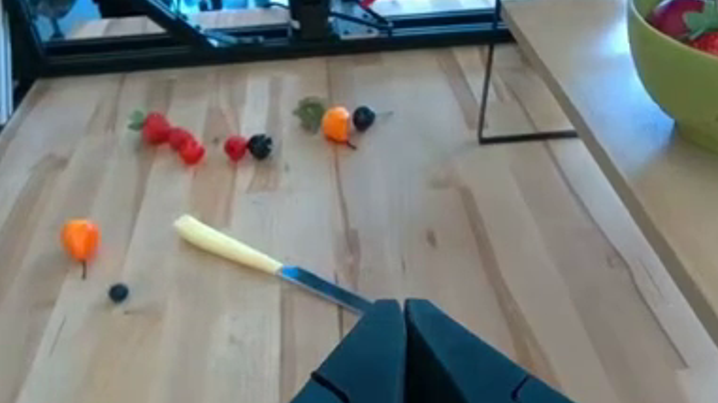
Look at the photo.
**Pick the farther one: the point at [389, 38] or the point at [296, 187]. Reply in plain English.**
Comparing how far the point at [389, 38] and the point at [296, 187] are from the camera, the farther is the point at [389, 38].

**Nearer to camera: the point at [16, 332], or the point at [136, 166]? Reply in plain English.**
Out of the point at [16, 332] and the point at [136, 166], closest to the camera is the point at [16, 332].

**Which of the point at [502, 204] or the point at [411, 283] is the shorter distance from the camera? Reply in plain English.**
Between the point at [502, 204] and the point at [411, 283], the lens is nearest to the point at [411, 283].

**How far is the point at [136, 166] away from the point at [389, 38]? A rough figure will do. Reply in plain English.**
The point at [136, 166] and the point at [389, 38] are 36cm apart.

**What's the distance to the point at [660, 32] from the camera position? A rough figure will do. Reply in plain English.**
The point at [660, 32] appears at a camera distance of 31cm.

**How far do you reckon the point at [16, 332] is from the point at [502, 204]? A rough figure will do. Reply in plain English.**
The segment joining the point at [16, 332] and the point at [502, 204] has a length of 41cm.

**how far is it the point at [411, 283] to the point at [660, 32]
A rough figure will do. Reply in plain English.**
A straight line from the point at [411, 283] to the point at [660, 32] would be 25cm long.

